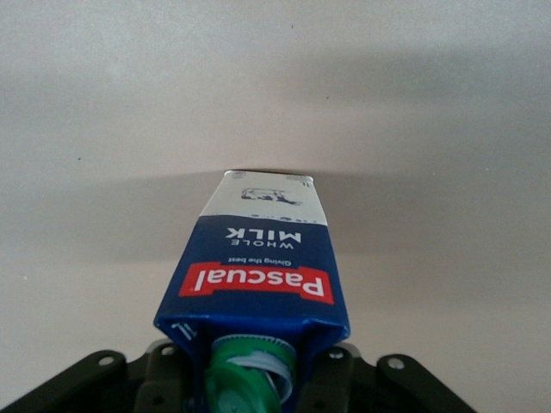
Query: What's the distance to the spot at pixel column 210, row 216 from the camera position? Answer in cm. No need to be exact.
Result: approximately 18 cm
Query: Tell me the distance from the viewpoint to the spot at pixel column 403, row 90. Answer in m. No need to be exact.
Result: approximately 0.26 m
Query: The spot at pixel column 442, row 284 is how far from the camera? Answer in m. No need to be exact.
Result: approximately 0.35 m
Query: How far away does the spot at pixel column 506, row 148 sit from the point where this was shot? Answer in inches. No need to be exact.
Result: approximately 11 in
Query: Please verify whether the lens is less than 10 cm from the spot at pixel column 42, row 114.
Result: no
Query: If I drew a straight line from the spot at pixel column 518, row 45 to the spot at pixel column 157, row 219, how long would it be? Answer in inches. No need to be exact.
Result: approximately 13 in
